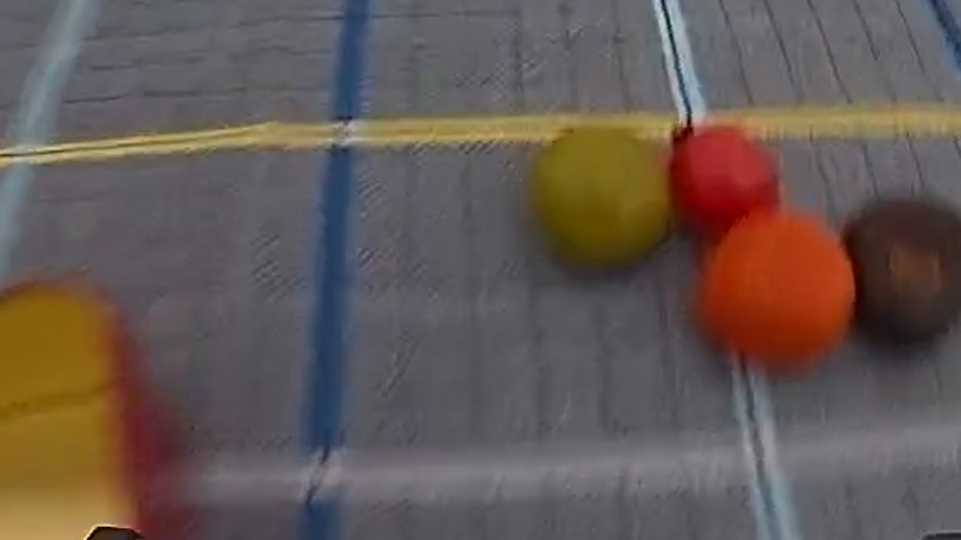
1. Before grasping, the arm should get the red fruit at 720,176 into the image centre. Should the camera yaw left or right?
right
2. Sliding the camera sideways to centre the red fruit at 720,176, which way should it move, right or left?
right
